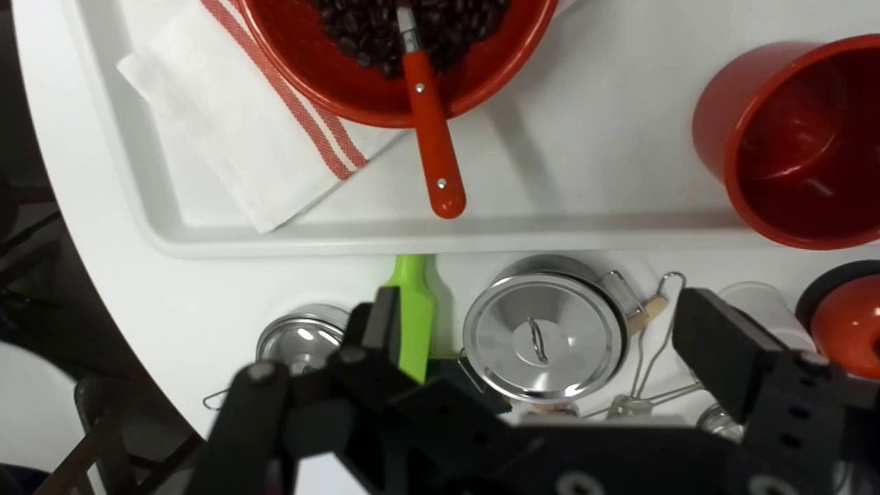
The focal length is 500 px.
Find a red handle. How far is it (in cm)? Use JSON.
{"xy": [429, 115], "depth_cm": 25.4}
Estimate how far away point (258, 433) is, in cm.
9.2
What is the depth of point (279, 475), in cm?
8.6
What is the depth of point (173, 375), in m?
0.478
